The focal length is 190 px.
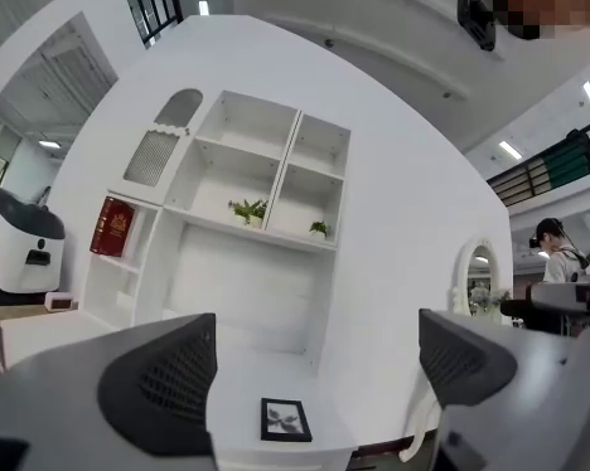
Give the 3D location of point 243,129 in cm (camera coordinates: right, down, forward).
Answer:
(-30.7, -60.8, 99.9)

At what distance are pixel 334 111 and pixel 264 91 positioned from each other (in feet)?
1.712

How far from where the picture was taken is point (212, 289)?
901 mm

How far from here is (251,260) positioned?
94.9 centimetres

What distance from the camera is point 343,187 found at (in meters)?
0.780

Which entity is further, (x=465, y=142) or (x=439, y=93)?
(x=465, y=142)

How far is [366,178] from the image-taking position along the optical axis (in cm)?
108.2

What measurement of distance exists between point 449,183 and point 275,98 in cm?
145.9

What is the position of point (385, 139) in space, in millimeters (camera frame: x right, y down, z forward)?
(632, -691, 1161)

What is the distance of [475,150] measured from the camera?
3607 mm

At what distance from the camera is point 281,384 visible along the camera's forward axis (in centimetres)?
56.0

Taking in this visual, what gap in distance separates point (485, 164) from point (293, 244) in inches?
264.01

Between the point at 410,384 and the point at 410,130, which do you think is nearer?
the point at 410,384

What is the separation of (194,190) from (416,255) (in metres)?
1.289

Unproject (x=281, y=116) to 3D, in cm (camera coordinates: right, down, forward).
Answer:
(-8.1, -60.8, 87.4)

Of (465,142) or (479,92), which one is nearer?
(479,92)

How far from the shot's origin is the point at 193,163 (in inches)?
30.69

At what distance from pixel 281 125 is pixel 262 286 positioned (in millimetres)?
846

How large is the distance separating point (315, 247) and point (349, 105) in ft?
3.780

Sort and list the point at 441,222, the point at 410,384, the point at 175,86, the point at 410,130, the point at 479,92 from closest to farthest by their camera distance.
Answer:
the point at 175,86
the point at 410,384
the point at 441,222
the point at 410,130
the point at 479,92

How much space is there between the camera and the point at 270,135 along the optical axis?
1019mm

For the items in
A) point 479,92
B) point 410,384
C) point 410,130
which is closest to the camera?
point 410,384

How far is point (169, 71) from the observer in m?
1.120
